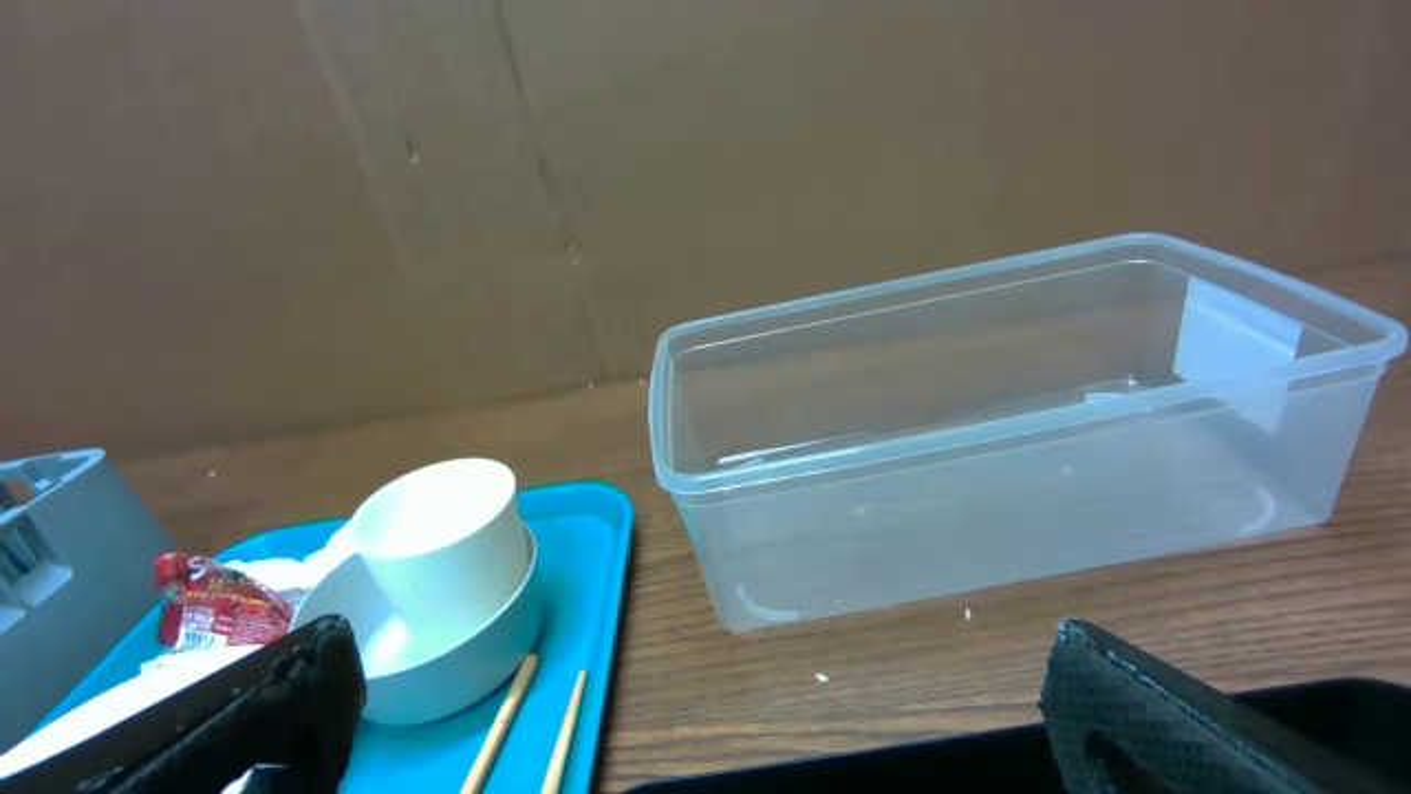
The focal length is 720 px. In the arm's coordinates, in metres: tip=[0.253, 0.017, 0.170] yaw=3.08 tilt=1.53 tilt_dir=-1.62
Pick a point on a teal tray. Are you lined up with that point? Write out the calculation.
Teal tray: at (408, 759)
Where the gripper would land, going straight down: below the picture
Offset right in the picture: about -0.169 m
Offset up in the picture: about 0.138 m
Picture right, in the arm's axes = (cos(yaw), sin(yaw)) = (cos(3.08), sin(3.08)) = (-0.998, 0.062)
Picture up, in the arm's axes = (-sin(yaw), cos(yaw)) = (-0.062, -0.998)
Move = offset right * picture right + offset up * picture up = -0.169 * (-0.998, 0.062) + 0.138 * (-0.062, -0.998) = (0.160, -0.148) m
New position = tip + move = (0.253, 0.017) + (0.160, -0.148) = (0.413, -0.131) m
Distance to move = sqrt(0.160^2 + (-0.148)^2) = 0.218 m
Lined up (within 0.02 m)? 0.218 >= 0.02, so no
